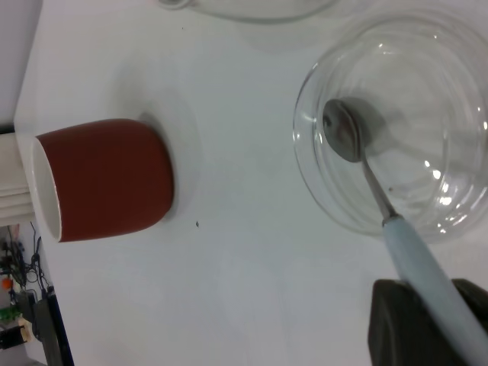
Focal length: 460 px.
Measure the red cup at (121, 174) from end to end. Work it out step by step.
True size ≈ 11.2 cm
Edge pixels: (37, 192), (171, 165)
Apparent size = √((171 - 37)² + (192 - 165)²) = 137 px
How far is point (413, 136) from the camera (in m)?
0.18
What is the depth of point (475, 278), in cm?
17.5
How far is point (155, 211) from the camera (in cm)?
36.3
